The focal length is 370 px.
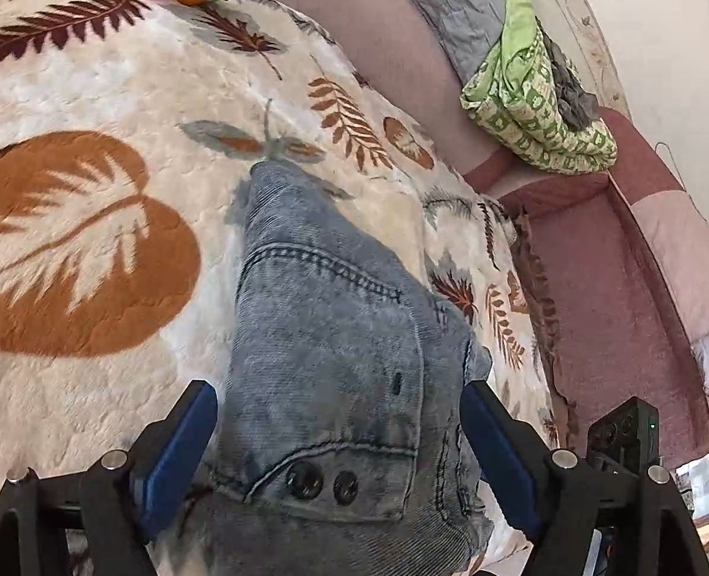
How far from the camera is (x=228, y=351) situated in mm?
160

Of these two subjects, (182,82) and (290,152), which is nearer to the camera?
(182,82)

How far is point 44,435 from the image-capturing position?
0.082 metres

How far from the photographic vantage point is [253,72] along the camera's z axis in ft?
0.927

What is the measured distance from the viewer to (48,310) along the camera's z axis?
3.89 inches

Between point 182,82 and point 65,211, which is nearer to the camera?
point 65,211

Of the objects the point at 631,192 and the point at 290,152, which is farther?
the point at 631,192

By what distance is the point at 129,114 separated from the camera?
0.162 meters

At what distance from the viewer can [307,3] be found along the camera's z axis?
0.463 m

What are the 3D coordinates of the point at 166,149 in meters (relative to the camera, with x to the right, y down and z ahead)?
(-0.106, -0.079, 0.177)

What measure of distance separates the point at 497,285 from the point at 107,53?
599mm

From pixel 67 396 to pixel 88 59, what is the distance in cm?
19.6

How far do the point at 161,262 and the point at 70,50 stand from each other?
15.8 cm

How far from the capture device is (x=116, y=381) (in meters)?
0.113

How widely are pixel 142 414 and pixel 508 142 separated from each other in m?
0.762

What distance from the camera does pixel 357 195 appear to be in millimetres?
334

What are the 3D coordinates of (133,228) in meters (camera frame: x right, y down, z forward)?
(-0.101, -0.028, 0.144)

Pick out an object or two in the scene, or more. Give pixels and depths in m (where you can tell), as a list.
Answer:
- pink upholstered surround [374, 27]: 0.514 m
- cream plush blanket [58, 75]: 0.126 m
- denim pants [332, 355]
- green patterned cloth [535, 99]: 0.536 m
